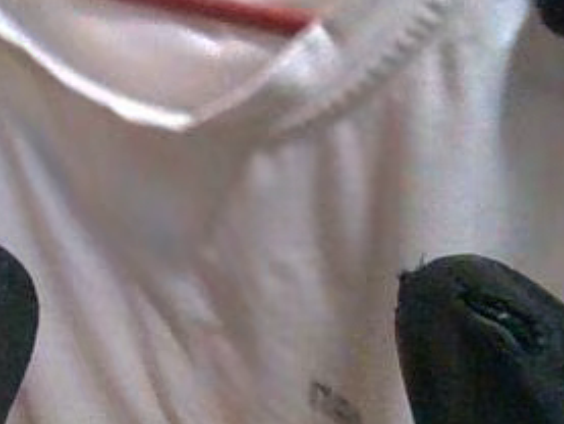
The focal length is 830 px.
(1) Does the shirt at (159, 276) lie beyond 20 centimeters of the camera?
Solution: Yes.
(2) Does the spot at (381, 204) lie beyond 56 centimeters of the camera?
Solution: No.
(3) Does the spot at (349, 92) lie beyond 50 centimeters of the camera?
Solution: No.
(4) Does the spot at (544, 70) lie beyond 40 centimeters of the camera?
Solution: No.
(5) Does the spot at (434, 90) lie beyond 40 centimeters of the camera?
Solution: No.
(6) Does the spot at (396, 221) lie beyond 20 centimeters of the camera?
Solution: Yes.
